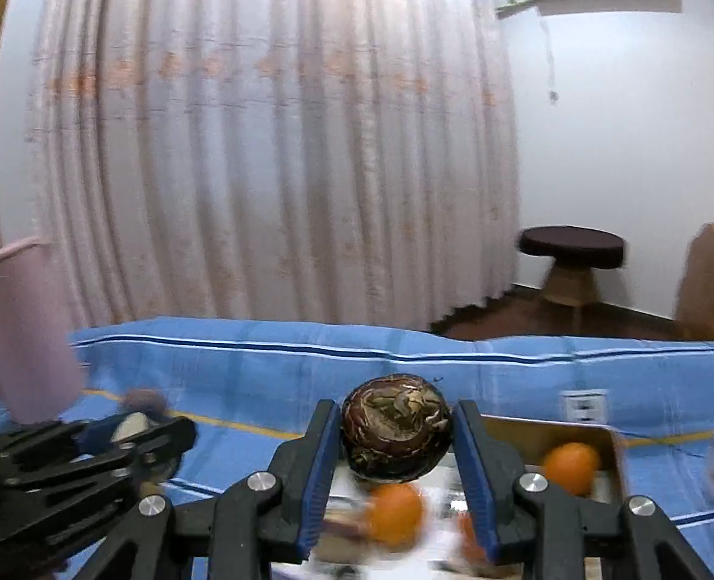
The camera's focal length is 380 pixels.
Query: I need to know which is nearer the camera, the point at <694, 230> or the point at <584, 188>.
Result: the point at <694, 230>
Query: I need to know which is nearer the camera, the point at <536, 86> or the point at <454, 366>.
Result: the point at <454, 366>
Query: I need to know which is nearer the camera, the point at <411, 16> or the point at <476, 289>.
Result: the point at <411, 16>
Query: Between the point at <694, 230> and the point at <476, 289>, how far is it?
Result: 4.7 ft
